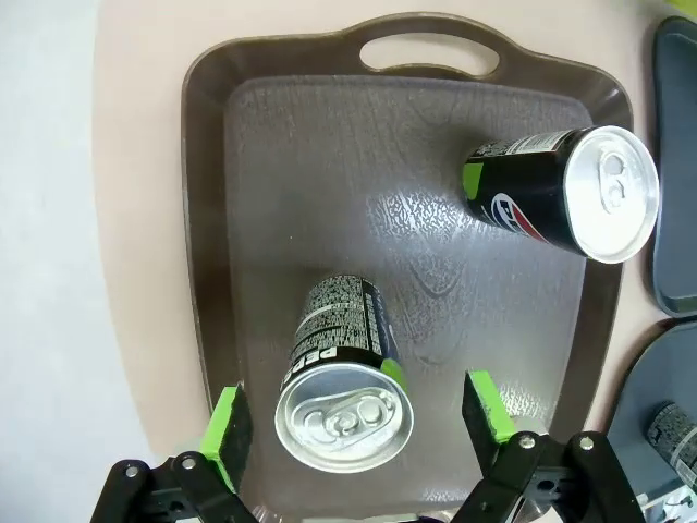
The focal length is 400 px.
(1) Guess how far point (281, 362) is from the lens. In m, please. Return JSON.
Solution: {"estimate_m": 0.263}
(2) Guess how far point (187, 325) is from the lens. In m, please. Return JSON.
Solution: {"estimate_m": 0.257}
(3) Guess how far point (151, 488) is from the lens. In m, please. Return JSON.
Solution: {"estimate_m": 0.086}
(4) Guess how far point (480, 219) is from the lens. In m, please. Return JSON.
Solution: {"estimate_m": 0.234}
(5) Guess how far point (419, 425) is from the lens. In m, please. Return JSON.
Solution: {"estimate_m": 0.281}
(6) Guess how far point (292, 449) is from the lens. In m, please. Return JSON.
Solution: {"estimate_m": 0.141}
